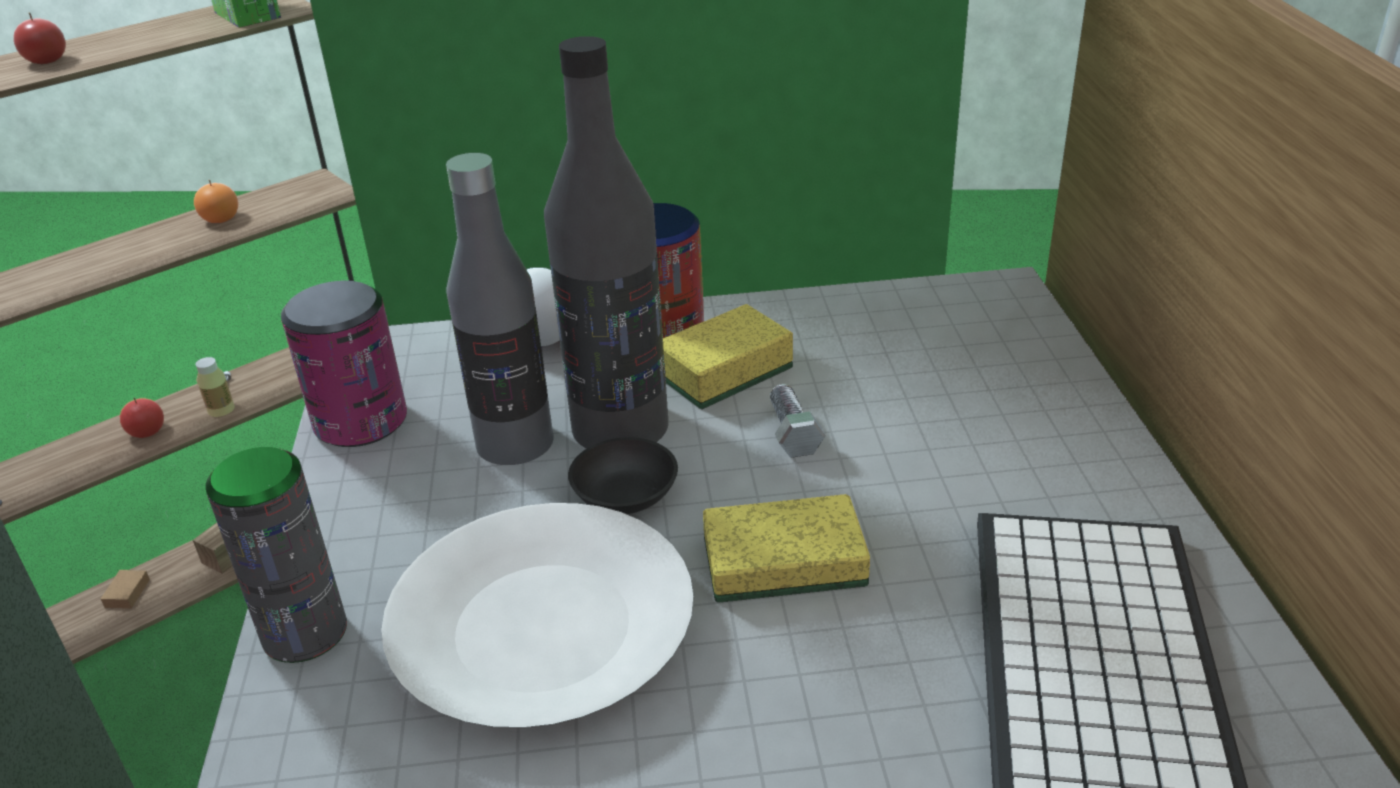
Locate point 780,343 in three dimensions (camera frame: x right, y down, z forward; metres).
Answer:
(0.065, -0.041, 0.959)

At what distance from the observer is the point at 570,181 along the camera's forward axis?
787mm

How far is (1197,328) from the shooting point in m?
0.84

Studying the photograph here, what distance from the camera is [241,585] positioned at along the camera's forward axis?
705 millimetres

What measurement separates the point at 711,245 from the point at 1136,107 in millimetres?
571

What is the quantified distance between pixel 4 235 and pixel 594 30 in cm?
267.3

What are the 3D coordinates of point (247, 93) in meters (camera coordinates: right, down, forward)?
(-1.226, -0.814, 3.218)

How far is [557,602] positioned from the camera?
76.4 cm

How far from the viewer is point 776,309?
106.0cm

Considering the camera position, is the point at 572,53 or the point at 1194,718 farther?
the point at 572,53

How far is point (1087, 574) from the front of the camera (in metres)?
0.75

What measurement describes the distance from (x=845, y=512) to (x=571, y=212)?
0.27m

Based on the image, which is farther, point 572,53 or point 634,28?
point 634,28

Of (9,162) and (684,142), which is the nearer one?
(684,142)

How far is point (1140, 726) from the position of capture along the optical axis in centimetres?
65.0

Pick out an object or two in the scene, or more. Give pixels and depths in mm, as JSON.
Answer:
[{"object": "can", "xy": [277, 552], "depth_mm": 682}]

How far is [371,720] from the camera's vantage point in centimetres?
69.7

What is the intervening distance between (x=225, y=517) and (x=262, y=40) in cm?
280.1
